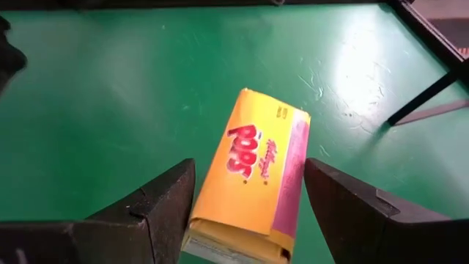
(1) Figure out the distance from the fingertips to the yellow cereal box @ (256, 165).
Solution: 1.2 centimeters
